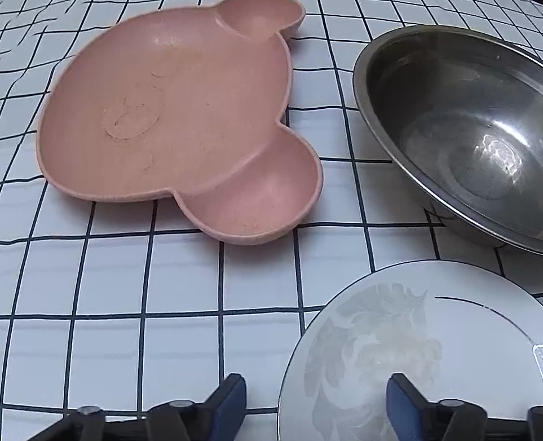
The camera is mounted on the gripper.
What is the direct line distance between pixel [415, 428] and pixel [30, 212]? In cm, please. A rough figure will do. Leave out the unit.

23

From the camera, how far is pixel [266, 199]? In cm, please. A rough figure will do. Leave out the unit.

21

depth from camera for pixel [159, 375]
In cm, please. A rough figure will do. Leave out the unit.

17

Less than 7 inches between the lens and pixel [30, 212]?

No

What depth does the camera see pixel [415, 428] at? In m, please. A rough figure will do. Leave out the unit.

0.10

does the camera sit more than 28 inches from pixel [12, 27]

No

